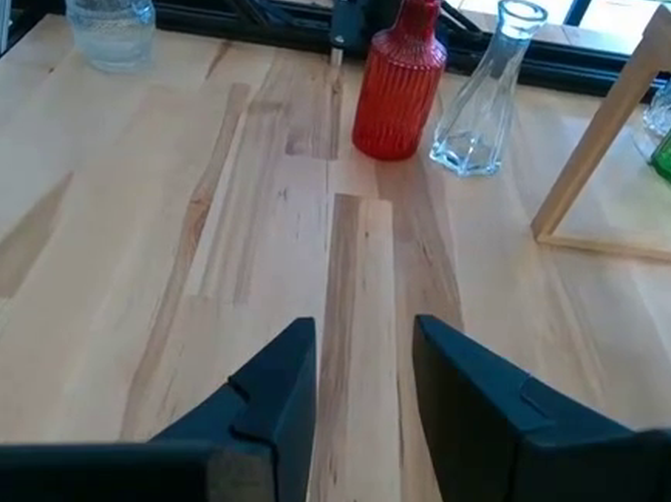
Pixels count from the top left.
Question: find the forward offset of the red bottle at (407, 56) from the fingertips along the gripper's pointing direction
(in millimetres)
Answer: 298 mm or so.

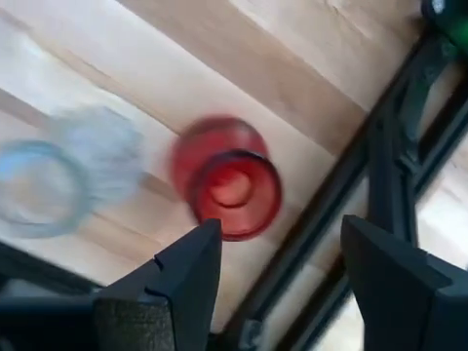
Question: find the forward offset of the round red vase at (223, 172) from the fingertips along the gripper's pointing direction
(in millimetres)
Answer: 120 mm or so.

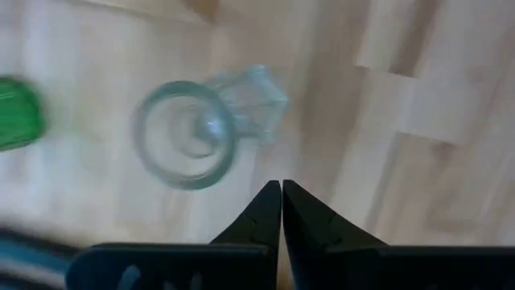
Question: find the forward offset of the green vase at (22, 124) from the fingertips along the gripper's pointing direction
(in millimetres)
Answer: 112 mm or so.

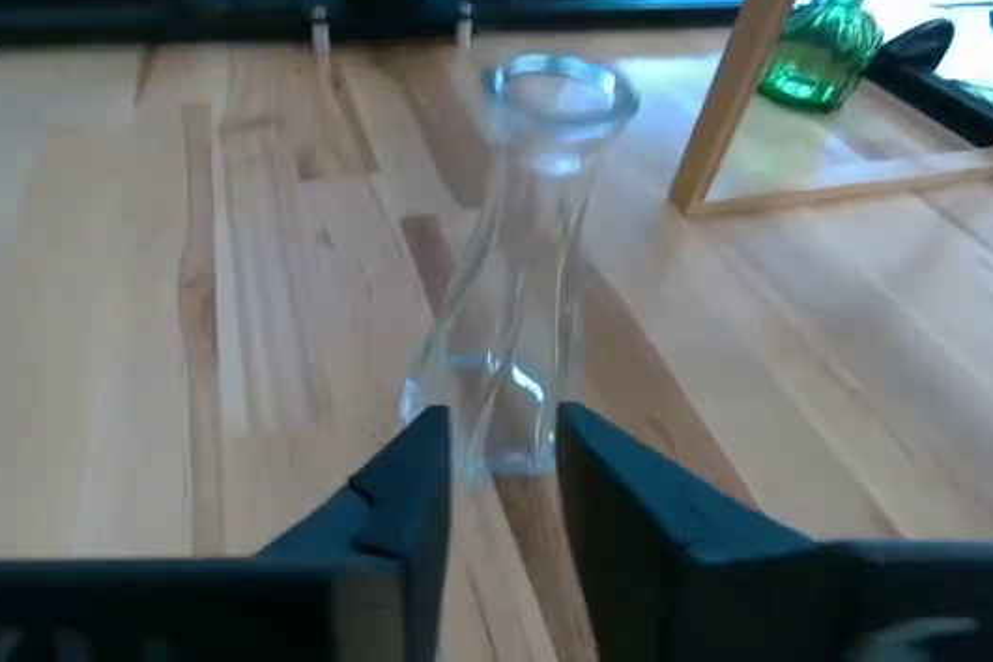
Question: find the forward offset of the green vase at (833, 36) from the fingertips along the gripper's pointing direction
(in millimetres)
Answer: 358 mm or so.

